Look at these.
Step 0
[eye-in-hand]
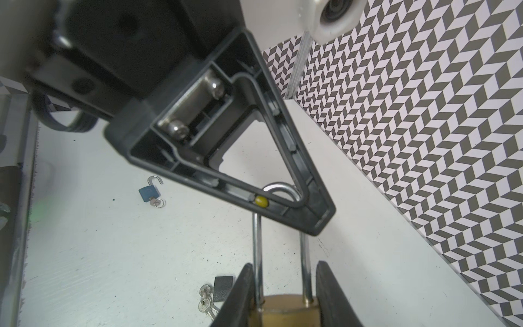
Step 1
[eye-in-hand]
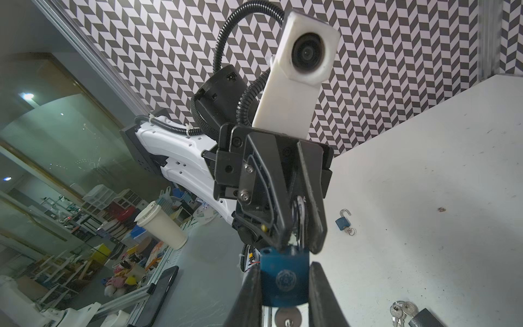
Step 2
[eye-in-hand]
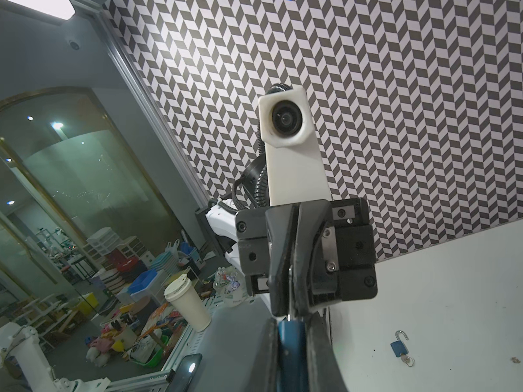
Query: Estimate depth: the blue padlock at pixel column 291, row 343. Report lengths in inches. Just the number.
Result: 2.8
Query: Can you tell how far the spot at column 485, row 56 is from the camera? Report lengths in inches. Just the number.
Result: 18.3
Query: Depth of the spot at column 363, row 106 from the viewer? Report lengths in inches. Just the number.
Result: 22.2
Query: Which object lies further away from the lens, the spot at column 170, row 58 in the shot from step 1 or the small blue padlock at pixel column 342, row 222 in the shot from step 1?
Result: spot at column 170, row 58 in the shot from step 1
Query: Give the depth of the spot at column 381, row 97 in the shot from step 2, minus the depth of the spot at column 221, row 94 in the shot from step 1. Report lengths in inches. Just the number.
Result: 13.8
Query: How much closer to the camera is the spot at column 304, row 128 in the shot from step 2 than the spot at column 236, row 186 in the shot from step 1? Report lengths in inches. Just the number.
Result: 1.1
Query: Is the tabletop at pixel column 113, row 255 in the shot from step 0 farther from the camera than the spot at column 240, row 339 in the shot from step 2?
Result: No.
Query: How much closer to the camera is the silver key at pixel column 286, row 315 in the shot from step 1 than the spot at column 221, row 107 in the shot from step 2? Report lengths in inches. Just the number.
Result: 23.3
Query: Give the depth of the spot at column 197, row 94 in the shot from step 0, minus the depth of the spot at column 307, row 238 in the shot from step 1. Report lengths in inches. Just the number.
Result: -0.9
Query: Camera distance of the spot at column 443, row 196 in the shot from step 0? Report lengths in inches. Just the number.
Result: 17.6
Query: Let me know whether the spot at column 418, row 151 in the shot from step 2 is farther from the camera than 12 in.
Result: Yes.
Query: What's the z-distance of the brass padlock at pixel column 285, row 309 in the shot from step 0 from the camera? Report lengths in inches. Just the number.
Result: 2.7
